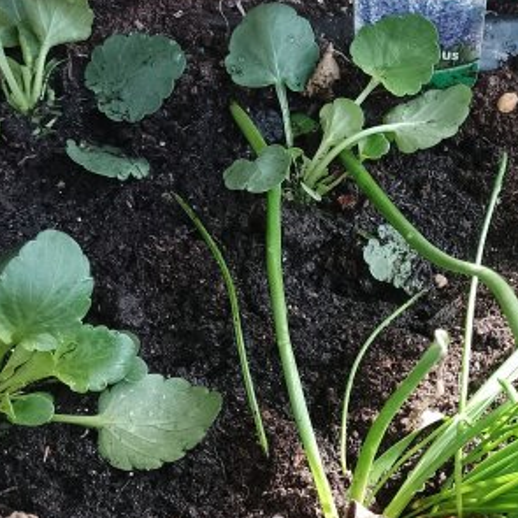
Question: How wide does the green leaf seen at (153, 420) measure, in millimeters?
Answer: 35 millimeters

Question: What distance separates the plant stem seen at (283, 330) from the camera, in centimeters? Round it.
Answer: 55 centimeters

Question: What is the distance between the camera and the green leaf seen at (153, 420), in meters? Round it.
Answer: 0.55 meters

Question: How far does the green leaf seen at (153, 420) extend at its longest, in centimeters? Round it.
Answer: 5 centimeters

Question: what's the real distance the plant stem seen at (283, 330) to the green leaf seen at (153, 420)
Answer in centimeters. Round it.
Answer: 6 centimeters

